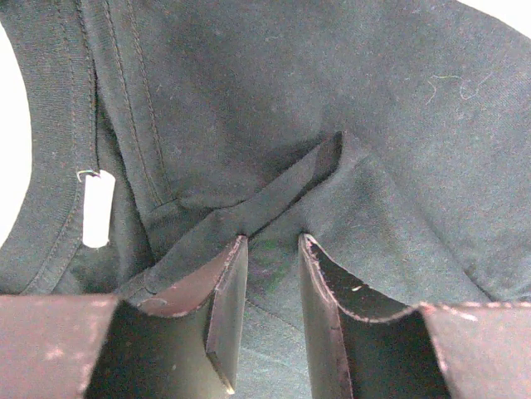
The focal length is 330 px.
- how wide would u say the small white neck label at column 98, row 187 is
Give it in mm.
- 11 millimeters
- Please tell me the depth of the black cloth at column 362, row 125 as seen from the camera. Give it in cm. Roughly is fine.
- 13 centimeters
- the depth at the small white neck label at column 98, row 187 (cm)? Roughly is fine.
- 13 centimeters
